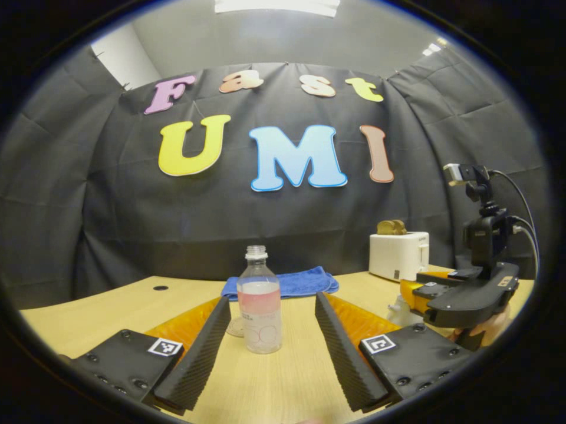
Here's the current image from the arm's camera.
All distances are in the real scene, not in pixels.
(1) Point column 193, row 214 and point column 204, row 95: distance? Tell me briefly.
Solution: Best guess: 769 mm.
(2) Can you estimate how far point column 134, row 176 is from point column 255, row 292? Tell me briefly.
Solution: The distance is about 848 mm.
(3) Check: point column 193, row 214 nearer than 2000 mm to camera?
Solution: yes
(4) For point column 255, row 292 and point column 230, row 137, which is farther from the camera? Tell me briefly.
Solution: Looks like point column 230, row 137.
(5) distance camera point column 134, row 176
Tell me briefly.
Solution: It's about 669 mm away.
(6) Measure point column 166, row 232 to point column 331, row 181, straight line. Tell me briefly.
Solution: About 703 mm apart.
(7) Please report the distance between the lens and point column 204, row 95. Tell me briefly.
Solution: Approximately 790 mm.
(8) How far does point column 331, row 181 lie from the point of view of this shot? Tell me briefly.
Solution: Depth: 712 mm.
